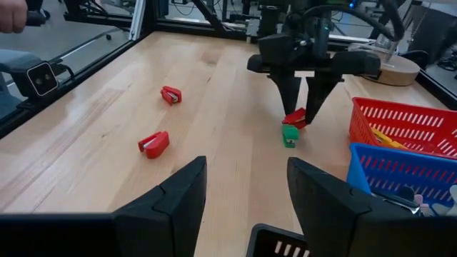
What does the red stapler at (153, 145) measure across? roughly 3.4 centimeters
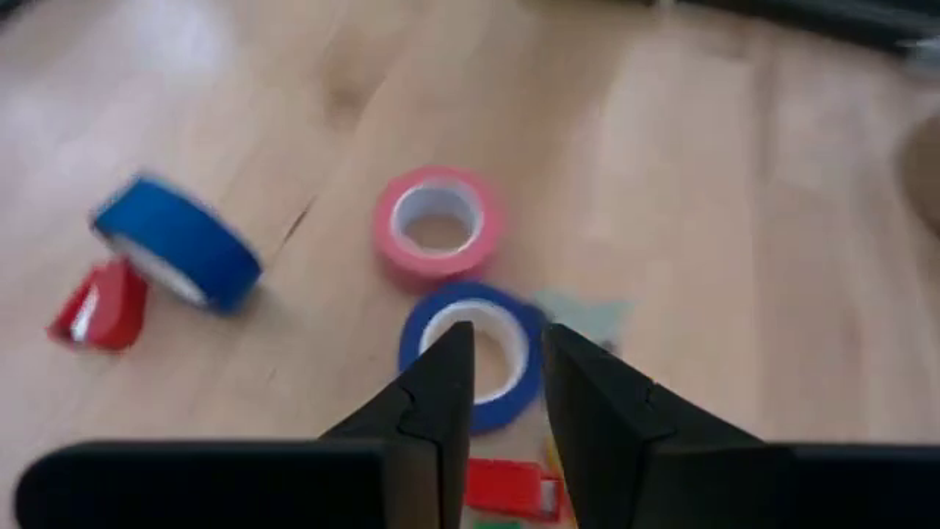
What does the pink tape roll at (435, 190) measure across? roughly 6.0 centimeters
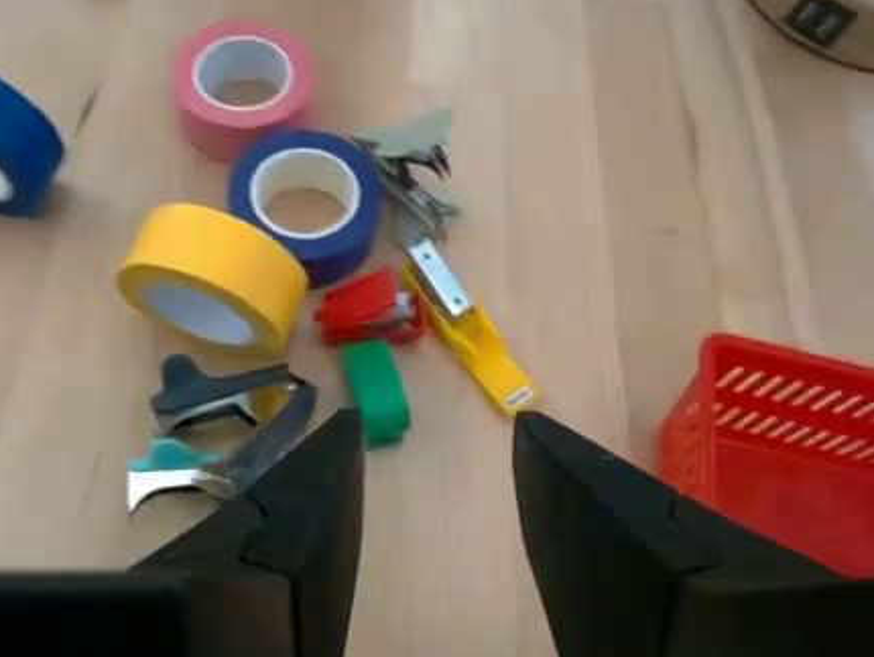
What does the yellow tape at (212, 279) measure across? roughly 5.6 centimeters
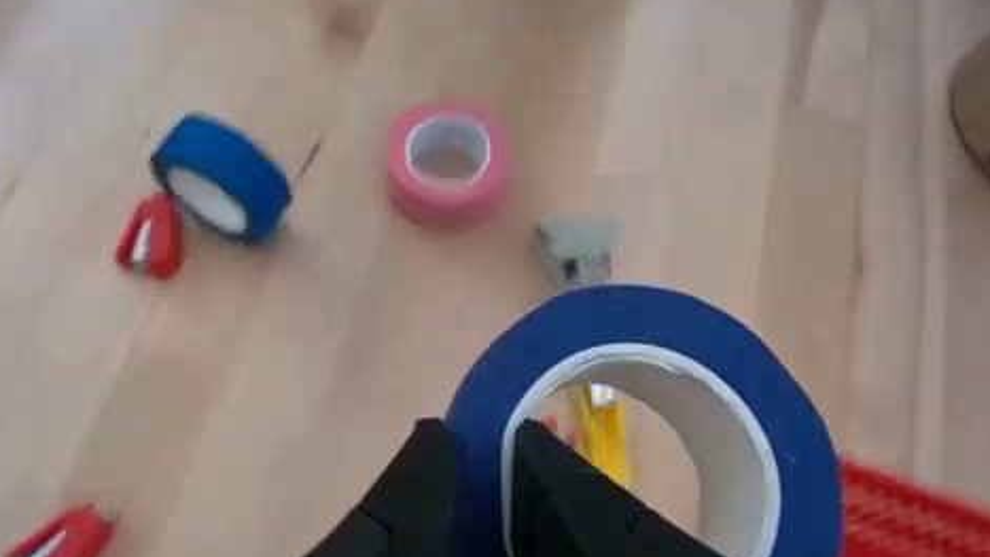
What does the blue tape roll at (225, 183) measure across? roughly 5.8 centimeters
